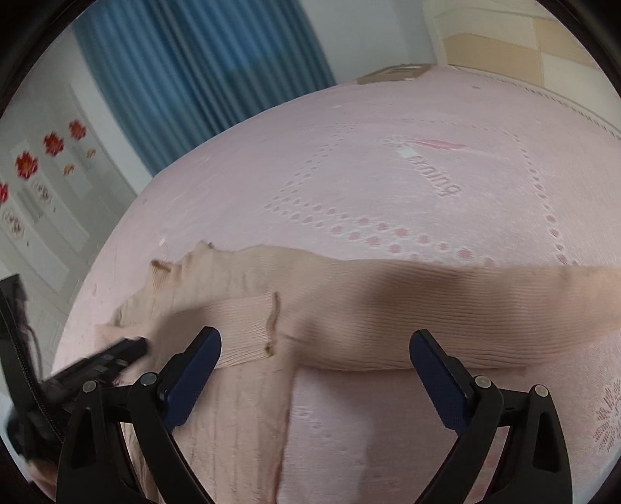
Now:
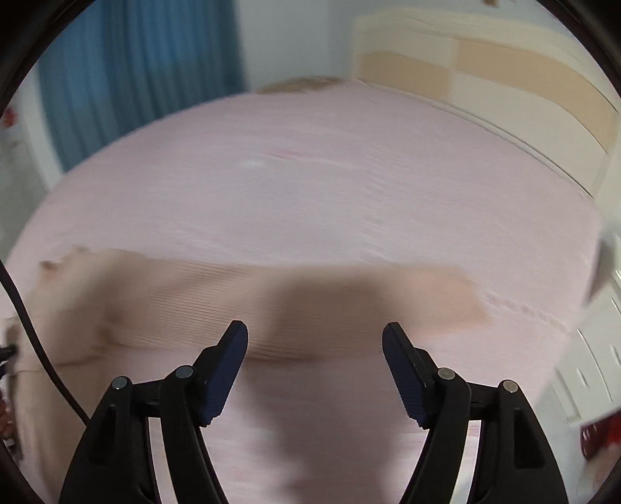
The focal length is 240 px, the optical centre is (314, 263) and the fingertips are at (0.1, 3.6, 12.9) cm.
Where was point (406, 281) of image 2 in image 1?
[597, 284]
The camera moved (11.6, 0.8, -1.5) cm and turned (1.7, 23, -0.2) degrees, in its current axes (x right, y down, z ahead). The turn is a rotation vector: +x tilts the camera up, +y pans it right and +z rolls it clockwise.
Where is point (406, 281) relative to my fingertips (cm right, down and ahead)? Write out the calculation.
In image 1: (597, 284)
Lens distortion: too large to triangulate
Estimated depth ≈ 22.7 cm
Right of the camera ≈ 9.2 cm
Down from the camera ≈ 1.8 cm
From the fingertips = (right, down, depth) - fingertips = (9.2, 1.8, 22.7) - (0.1, 3.6, 12.9) = (9.1, -1.8, 9.8) cm
If I closed now, would that point be between the fingertips? no
